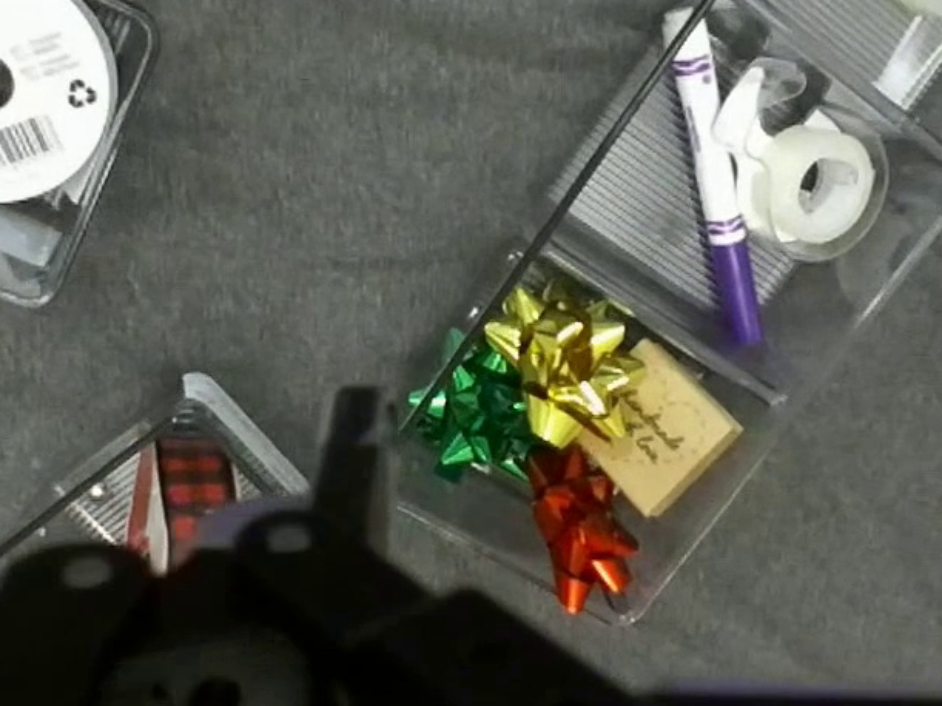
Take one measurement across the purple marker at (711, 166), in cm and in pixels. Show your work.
Physical size ~ 12.3 cm
Edges: (687, 38), (745, 344)
Size in pixels = sqrt((745 - 687)**2 + (344 - 38)**2) = 311 px
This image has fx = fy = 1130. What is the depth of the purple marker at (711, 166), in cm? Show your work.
Distance = focal length * physical size / size in pixels = 1130 * 12.3 / 311 = 44.7 cm
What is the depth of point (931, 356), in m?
0.491
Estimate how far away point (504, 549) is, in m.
0.482
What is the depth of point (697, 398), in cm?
43.8
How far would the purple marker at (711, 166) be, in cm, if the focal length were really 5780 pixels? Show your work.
Distance = focal length * physical size / size in pixels = 5780 * 12.3 / 311 = 228.6 cm
